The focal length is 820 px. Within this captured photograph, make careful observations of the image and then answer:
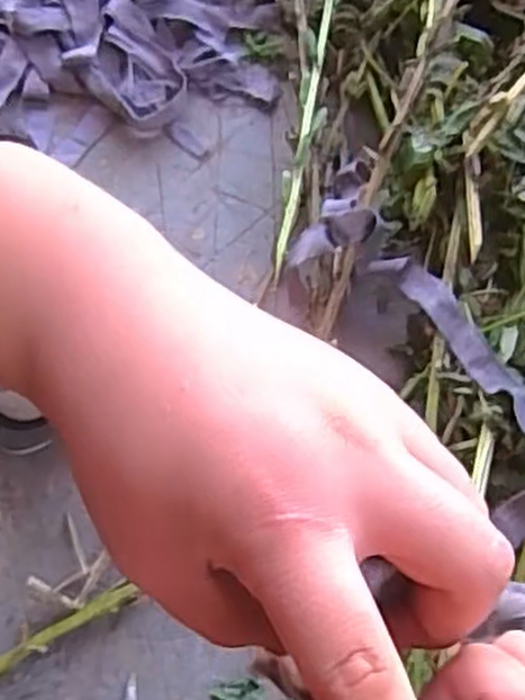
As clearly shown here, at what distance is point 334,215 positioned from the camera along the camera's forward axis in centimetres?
79.3

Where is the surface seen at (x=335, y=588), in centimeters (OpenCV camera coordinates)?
(1.7, 5.5, 18.4)

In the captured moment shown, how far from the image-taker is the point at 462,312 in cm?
74.9

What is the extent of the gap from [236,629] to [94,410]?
80 millimetres

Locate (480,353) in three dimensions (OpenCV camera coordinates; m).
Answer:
(0.195, 0.004, 0.729)

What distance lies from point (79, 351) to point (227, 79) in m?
0.778

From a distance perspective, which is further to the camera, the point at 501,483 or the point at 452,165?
the point at 452,165

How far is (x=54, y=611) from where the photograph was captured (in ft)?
2.432

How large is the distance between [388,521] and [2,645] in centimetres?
63.9

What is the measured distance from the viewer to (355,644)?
18.0cm

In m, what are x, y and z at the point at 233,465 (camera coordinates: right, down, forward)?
(-0.007, 0.028, 0.197)

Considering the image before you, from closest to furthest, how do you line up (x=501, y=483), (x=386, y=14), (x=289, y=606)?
(x=289, y=606)
(x=501, y=483)
(x=386, y=14)

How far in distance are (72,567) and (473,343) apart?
420 mm

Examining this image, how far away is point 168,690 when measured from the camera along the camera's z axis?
0.722 m

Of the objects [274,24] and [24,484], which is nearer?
[24,484]

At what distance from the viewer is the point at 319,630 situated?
181 millimetres

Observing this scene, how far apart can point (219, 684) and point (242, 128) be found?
0.583 m

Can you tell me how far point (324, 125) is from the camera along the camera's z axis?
0.859m

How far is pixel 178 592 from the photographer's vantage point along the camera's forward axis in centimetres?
22.7

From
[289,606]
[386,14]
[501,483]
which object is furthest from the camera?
[386,14]

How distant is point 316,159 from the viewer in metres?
0.839

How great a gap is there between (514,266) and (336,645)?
2.145 ft

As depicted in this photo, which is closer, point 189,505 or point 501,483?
point 189,505
